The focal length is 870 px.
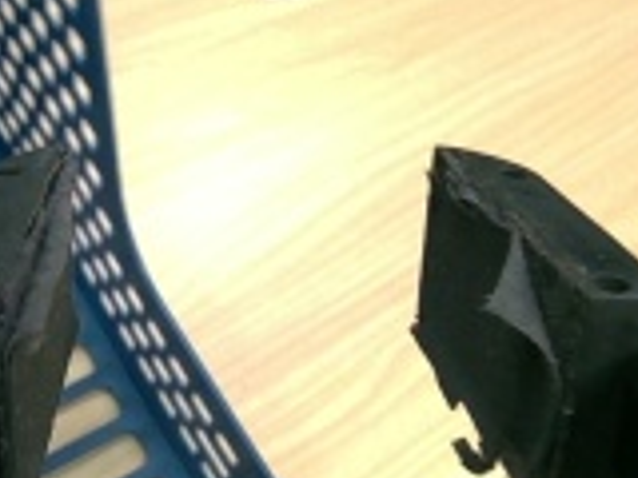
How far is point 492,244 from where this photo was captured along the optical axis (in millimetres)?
95

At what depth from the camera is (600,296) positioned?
0.259 ft

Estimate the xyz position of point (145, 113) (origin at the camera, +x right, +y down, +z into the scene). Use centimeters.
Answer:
(-9.9, -7.1, 48.2)

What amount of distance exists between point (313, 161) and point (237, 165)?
0.144 feet

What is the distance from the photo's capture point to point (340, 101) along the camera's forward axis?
52.1 cm

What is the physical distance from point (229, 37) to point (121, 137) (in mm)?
105

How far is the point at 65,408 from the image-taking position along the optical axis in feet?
1.266

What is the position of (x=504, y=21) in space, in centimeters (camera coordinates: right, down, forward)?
(12.1, -14.5, 59.2)

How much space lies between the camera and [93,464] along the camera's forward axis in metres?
0.378

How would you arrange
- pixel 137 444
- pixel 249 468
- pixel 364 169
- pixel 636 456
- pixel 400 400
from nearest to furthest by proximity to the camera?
pixel 636 456
pixel 249 468
pixel 137 444
pixel 400 400
pixel 364 169

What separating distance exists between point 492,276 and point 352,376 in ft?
1.116

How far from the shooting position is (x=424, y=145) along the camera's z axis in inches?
20.39

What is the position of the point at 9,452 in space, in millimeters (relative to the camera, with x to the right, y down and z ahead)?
(-28, 19, 76)

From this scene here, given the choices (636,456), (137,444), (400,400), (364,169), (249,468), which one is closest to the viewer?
(636,456)

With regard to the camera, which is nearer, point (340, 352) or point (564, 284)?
point (564, 284)

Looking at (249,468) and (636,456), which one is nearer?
(636,456)

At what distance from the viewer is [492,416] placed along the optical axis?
0.319 feet

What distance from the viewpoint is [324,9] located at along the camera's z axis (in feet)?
1.836

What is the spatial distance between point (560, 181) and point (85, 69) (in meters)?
0.324

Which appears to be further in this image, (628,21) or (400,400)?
(628,21)

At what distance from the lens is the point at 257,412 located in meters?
0.408

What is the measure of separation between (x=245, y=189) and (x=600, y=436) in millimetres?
395

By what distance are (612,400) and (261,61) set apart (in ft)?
1.513
